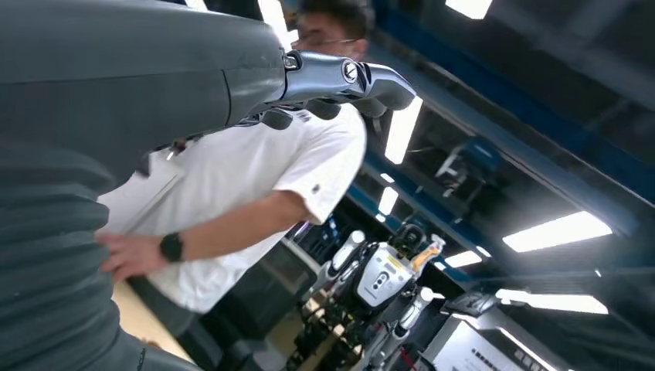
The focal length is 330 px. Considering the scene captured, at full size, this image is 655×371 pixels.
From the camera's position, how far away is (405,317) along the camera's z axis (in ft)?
6.217
